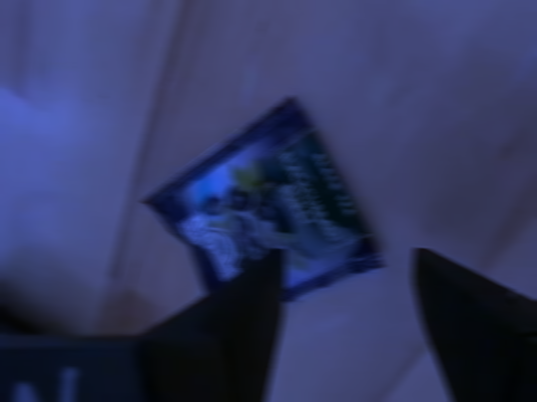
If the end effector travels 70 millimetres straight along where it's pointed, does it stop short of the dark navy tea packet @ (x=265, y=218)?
no
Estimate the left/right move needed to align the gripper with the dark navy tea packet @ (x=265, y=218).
Something like 30 millimetres left.
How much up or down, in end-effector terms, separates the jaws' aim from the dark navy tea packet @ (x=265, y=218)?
Move 4 millimetres up.
